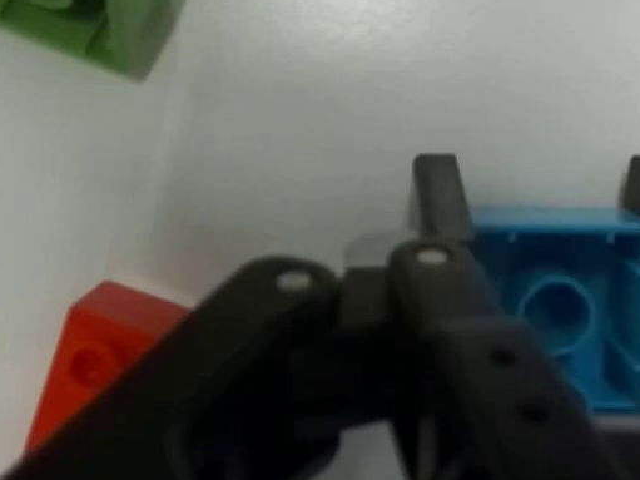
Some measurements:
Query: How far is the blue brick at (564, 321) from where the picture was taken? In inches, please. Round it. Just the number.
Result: 6
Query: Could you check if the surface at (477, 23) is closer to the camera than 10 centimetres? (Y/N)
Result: N
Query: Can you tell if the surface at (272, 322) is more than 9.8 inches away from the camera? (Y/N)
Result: N
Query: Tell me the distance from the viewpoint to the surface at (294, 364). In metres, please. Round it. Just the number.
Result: 0.12
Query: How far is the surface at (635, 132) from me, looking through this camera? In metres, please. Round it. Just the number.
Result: 0.16
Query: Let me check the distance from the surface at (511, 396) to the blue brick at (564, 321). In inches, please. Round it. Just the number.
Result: 3
